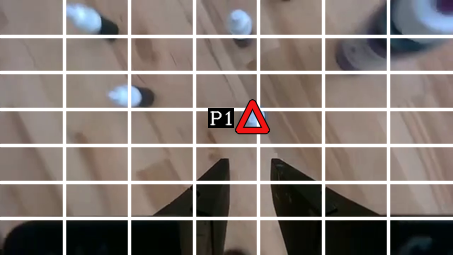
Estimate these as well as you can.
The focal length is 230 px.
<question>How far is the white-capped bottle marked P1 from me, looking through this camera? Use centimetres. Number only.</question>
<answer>16.1</answer>
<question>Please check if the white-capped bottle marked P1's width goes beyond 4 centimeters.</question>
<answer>No</answer>
